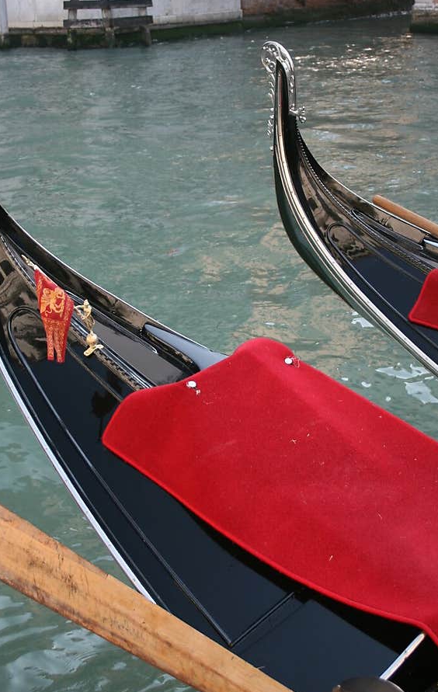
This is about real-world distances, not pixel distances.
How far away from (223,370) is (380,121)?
5850 millimetres

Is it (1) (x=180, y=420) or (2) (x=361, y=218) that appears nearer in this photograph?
(1) (x=180, y=420)

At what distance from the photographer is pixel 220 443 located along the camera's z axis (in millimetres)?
1584

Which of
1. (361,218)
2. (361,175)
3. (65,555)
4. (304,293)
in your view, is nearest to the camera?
(65,555)

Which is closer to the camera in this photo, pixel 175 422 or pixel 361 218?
pixel 175 422

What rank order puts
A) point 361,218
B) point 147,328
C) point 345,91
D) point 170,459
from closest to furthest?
point 170,459 → point 147,328 → point 361,218 → point 345,91

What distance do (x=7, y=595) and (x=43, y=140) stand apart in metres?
5.20

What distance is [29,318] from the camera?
211 centimetres

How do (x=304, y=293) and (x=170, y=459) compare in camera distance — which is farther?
(x=304, y=293)

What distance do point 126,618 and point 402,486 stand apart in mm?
555

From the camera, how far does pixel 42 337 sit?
6.76 feet

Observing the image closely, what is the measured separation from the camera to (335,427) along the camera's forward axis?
1579 millimetres

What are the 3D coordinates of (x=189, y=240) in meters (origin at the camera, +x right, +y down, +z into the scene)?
(-0.12, -0.42, 4.26)

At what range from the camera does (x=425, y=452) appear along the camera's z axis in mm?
1556

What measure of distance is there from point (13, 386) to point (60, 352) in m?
0.12

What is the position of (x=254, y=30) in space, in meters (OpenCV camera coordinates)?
(0.53, -4.70, 15.99)

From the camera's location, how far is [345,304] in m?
3.39

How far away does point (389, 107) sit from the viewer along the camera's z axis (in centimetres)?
788

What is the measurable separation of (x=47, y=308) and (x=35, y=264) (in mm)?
287

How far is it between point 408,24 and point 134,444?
16.4 metres

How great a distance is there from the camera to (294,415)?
1607 millimetres

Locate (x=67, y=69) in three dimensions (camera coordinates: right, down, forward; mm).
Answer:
(-1555, -2831, 10997)

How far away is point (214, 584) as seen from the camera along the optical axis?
55.7 inches
